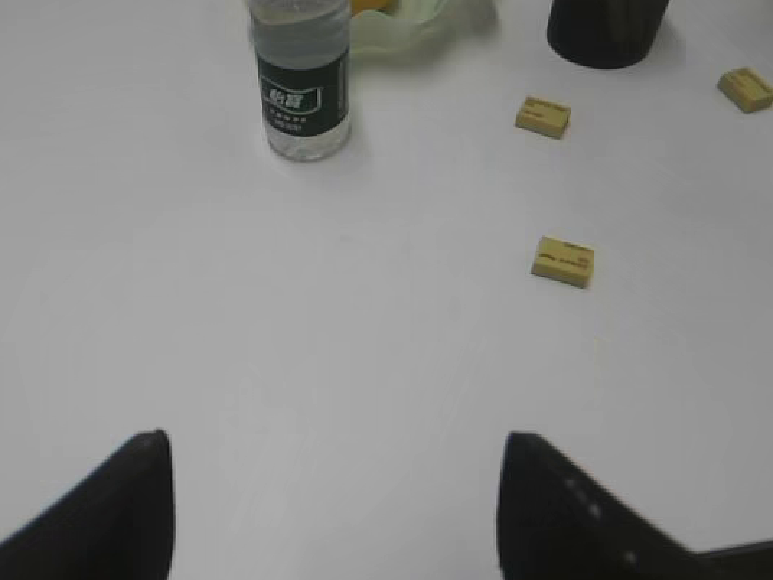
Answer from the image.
depth of the bottle
Answer: 0.430m
aligned with the bottle within 0.02m?
Answer: no
